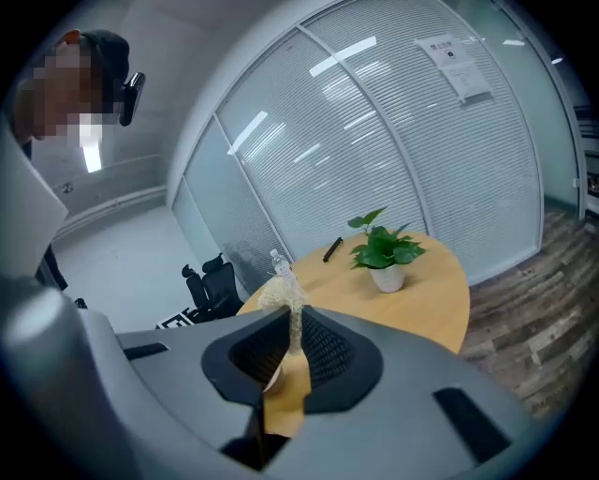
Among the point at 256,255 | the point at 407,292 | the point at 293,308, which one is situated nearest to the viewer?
the point at 293,308

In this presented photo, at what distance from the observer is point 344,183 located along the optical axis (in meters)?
0.87

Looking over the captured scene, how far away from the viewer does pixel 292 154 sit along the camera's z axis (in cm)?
95.6

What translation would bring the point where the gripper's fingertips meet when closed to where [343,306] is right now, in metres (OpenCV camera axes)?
(0.151, 0.162, 0.302)

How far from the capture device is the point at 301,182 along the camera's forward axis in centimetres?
101.0

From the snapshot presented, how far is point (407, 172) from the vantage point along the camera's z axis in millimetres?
658

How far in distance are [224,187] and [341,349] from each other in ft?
5.73

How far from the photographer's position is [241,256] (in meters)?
1.80

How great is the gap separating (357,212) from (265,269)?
1243 mm

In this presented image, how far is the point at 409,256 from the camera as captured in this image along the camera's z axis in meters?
0.27

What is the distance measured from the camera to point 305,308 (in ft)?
0.33

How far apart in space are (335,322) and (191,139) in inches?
92.88

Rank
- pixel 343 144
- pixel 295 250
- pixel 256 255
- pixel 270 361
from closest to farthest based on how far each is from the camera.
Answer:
pixel 270 361 < pixel 343 144 < pixel 295 250 < pixel 256 255

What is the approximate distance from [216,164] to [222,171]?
0.13 m

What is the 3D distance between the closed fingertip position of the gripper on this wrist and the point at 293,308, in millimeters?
7

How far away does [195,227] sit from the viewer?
2.24m

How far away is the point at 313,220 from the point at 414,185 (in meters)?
0.73

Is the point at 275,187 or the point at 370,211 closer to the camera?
the point at 370,211

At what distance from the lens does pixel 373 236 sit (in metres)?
0.33

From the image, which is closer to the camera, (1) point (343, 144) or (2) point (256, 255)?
(1) point (343, 144)

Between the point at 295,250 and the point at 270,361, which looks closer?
the point at 270,361

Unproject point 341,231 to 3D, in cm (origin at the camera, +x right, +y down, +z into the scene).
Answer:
(31.2, -5.0, 100.0)

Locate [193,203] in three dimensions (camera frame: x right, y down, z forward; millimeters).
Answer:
(-1720, -558, 1970)

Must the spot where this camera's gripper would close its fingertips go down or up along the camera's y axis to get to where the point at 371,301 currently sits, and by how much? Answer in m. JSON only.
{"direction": "down", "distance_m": 0.131}

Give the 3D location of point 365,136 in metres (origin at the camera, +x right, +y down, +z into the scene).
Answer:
(0.405, -0.612, 0.696)

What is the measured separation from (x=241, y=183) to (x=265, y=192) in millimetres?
313

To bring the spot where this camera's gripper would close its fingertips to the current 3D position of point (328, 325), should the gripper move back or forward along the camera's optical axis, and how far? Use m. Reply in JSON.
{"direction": "back", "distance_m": 0.036}
